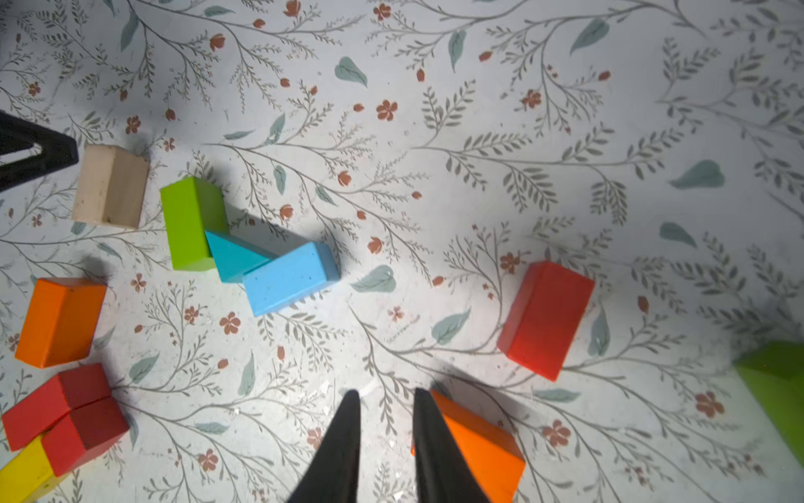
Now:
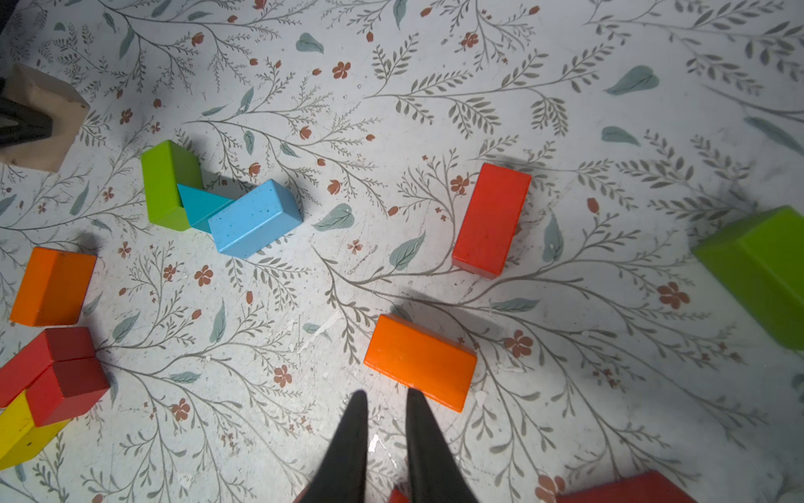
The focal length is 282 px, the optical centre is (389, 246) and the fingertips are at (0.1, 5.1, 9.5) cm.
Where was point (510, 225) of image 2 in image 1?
[570, 331]
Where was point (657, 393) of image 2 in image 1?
[683, 495]
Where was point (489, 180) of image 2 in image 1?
[552, 280]
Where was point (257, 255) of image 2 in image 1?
[290, 309]
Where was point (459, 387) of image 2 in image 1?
[505, 488]
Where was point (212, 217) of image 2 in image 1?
[246, 275]
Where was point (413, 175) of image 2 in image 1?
[461, 245]
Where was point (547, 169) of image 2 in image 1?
[600, 259]
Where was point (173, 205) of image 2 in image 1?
[201, 254]
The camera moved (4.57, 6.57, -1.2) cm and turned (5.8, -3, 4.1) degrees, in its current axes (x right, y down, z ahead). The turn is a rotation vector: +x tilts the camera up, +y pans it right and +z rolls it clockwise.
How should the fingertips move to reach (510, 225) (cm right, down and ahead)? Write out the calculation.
Same point in image 1: (570, 331)
Lens distortion: small
Without the rotation = (570, 331) rotated by (-5.8, 3, -4.1) degrees = (606, 352)
Disparity in y = 352 - 225 = 127 px
Pixels from centre = 352 - 246 = 106 px
Depth = (focal length * move down - pixels from centre * move ahead) / disparity = (282 * 6.57 - 106 * (-1.2)) / 127 = (1852.74 - (-127.2)) / 127 = 1979.94 / 127 = 15.6 cm
Right of the camera = (x - centre x) * depth / focal length = (510 - 389) * 15.6 / 282 = 6.7 cm
Down from the camera = (y - centre y) * depth / focal length = (225 - 246) * 15.6 / 282 = -1.2 cm
From the fingertips = (right, down, depth) - fingertips = (6.7, -1.2, 15.6) - (0.1, 5.1, 9.5) = (6.6, -6.3, 6.1) cm
Between the fingers? no
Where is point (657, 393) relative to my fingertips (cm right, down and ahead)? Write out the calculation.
Same point in image 1: (683, 495)
Lens distortion: small
Without the rotation = (683, 495) rotated by (-5.8, 3, -4.1) degrees = (771, 543)
Disparity in y = 543 - 393 = 150 px
Pixels from centre = 543 - 246 = 297 px
Depth = (focal length * move down - pixels from centre * move ahead) / disparity = (282 * 6.57 - 297 * (-1.2)) / 150 = (1852.74 - (-356.4)) / 150 = 2209.14 / 150 = 14.7 cm
Right of the camera ≈ 14.0 cm
Down from the camera ≈ 7.2 cm
From the fingertips = (right, down, depth) - fingertips = (14.0, 7.2, 14.7) - (0.1, 5.1, 9.5) = (13.9, 2.1, 5.2) cm
Between the fingers? no
